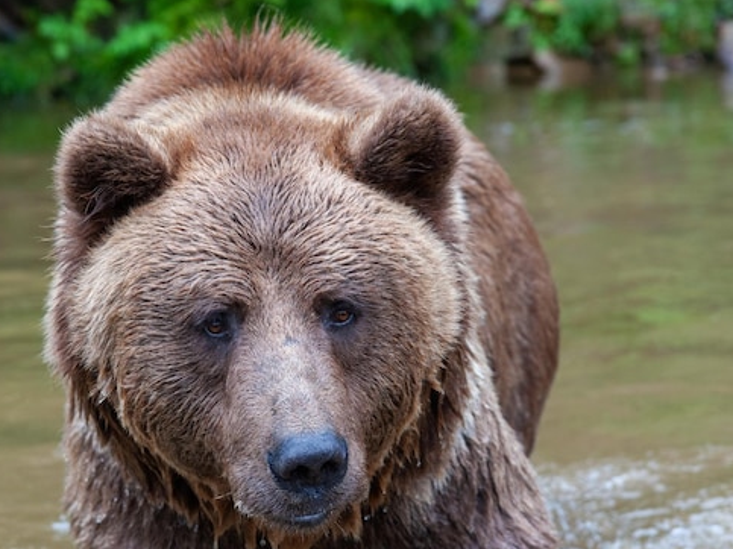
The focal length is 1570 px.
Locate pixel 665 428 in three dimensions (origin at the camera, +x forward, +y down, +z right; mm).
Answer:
(6978, 680, 1320)

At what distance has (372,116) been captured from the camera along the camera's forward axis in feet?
14.1

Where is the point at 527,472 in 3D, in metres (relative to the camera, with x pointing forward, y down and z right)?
(4.76, 0.60, 0.49)

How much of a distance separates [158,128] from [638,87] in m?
18.0

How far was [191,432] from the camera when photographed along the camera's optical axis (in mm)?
4021

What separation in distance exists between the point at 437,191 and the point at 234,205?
0.60 meters

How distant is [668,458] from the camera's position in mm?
6562

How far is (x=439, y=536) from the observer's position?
447 cm

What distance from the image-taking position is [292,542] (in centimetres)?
432

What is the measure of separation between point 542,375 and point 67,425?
84.3 inches

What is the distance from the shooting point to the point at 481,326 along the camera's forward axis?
16.7 ft

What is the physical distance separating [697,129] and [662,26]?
10.1 metres

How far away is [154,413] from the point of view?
4038 mm

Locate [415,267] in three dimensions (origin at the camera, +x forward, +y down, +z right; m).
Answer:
(4.12, -0.02, 0.13)

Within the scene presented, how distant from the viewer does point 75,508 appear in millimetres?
4671

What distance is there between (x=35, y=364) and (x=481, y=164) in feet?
10.5

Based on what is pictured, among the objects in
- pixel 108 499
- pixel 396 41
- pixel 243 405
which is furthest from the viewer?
pixel 396 41

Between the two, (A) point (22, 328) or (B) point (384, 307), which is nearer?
(B) point (384, 307)

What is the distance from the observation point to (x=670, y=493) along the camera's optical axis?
613cm

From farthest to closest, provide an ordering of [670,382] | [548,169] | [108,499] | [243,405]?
[548,169] > [670,382] > [108,499] > [243,405]

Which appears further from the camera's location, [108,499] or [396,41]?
[396,41]

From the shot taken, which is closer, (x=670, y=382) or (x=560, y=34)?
(x=670, y=382)

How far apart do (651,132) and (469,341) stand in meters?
12.2
